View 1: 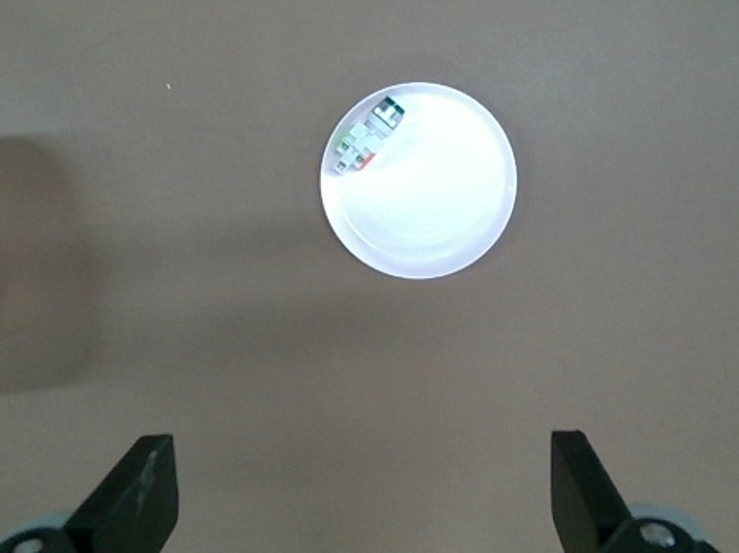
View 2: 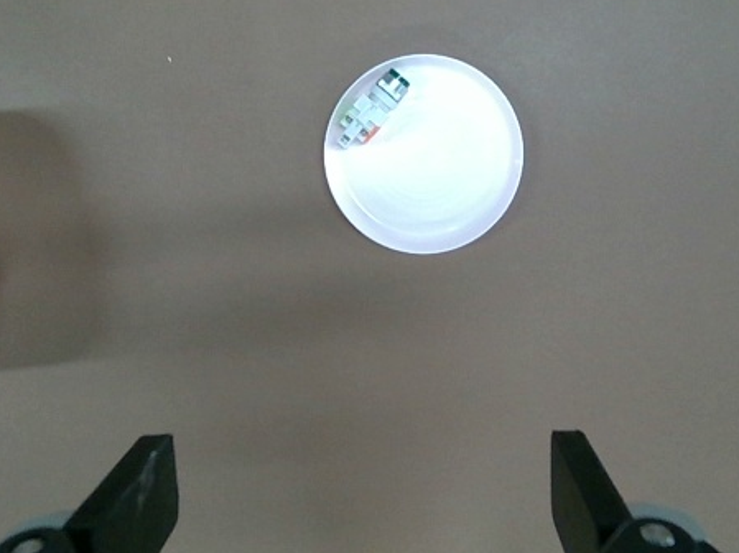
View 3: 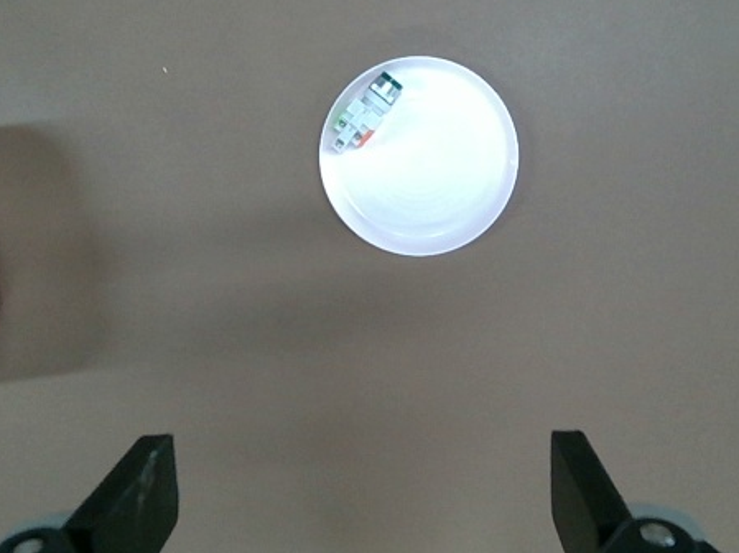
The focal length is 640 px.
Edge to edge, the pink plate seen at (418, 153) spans 18.5 cm.
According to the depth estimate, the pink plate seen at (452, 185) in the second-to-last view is 60.6 cm from the camera.
